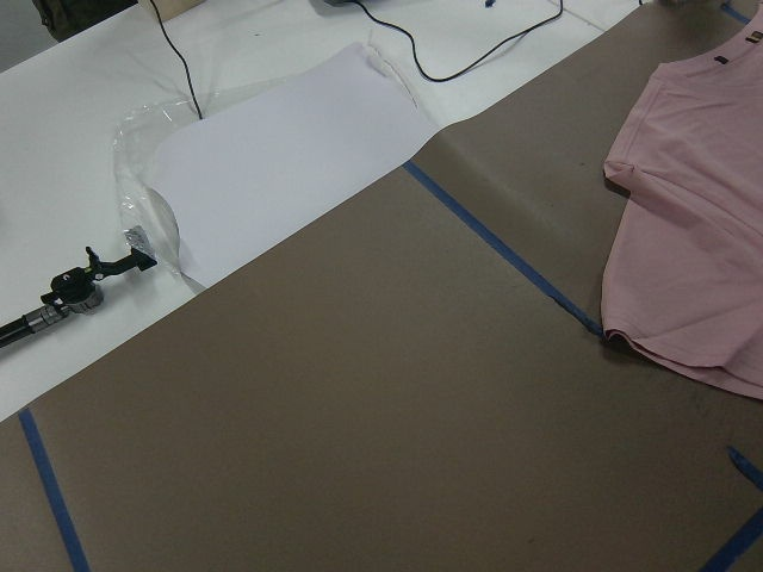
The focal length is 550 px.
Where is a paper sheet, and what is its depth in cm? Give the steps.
Position in the image: (250, 173)
Edge pixels: (176, 219), (396, 81)
Apparent size = √((396 - 176)² + (219 - 81)²) = 260 px
Physical size ≈ 34.0 cm
Distance from the camera = focal length · physical size / apparent size = 550 · 34.0 / 260 = 71.9 cm
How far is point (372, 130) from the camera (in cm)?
70.4
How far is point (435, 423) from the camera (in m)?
0.41
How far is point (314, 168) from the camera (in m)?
0.69
